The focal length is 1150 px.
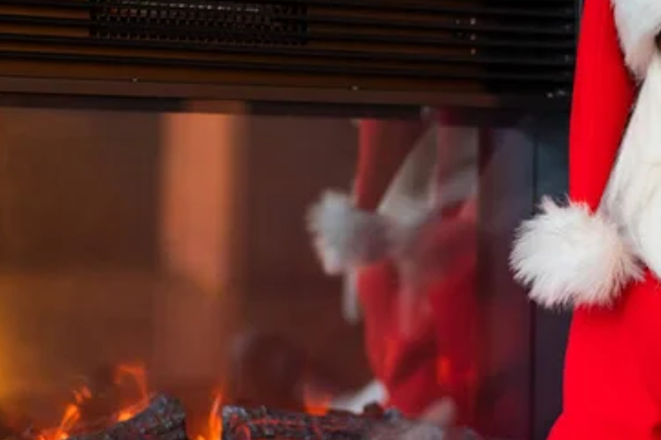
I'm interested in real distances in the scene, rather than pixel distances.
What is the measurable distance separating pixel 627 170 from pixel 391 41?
0.39 meters

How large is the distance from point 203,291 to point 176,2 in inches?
15.3

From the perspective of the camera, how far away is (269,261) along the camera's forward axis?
63.1 inches

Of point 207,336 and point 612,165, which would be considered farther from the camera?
point 207,336

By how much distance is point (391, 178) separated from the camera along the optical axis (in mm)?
1619

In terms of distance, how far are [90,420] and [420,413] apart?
46 cm

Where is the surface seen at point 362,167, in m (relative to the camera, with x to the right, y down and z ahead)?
(0.04, -0.07, 1.61)

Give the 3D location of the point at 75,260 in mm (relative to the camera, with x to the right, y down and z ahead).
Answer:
(-332, 53, 1533)

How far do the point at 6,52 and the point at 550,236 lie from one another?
68cm

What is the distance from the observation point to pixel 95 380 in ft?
5.06

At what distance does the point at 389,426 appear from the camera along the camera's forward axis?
1.63m

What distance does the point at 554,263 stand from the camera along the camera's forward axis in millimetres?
1205

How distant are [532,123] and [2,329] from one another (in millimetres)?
764

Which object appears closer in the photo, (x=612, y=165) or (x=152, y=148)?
(x=612, y=165)

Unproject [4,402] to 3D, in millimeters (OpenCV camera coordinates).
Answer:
(-421, 237, 1523)

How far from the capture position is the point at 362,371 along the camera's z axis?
1.65m

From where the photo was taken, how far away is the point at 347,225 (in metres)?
1.63

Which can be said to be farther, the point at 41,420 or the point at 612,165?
the point at 41,420

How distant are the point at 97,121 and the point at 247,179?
21 cm

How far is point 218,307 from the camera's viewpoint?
1578 millimetres

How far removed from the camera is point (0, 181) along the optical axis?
4.91 feet
